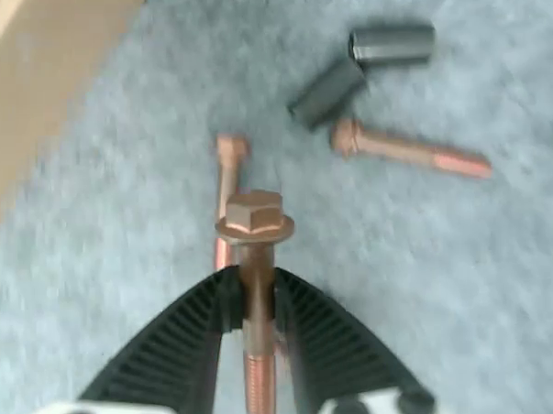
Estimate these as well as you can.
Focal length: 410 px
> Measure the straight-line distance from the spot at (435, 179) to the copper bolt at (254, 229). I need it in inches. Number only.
4.9
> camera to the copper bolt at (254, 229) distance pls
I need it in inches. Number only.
4.4
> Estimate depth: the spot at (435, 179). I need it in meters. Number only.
0.200
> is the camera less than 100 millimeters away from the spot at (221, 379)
No
